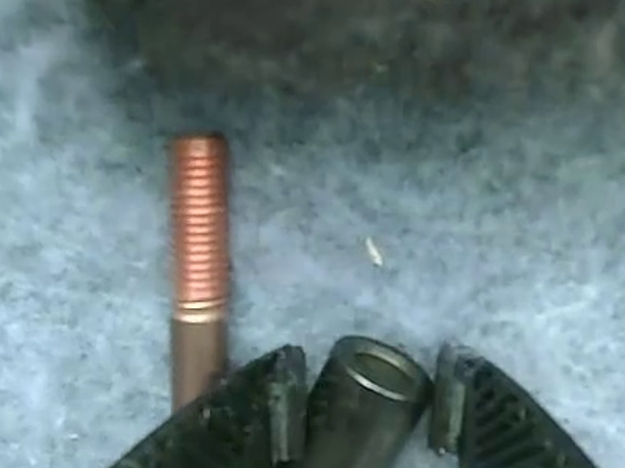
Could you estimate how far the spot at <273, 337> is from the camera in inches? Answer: 4.9 inches
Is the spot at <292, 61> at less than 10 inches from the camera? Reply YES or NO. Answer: YES
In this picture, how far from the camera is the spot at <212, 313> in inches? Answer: 4.6 inches
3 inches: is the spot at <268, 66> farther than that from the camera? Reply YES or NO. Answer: YES
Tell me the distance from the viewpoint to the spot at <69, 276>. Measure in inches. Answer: 5.0 inches
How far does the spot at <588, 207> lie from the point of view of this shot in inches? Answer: 4.3 inches
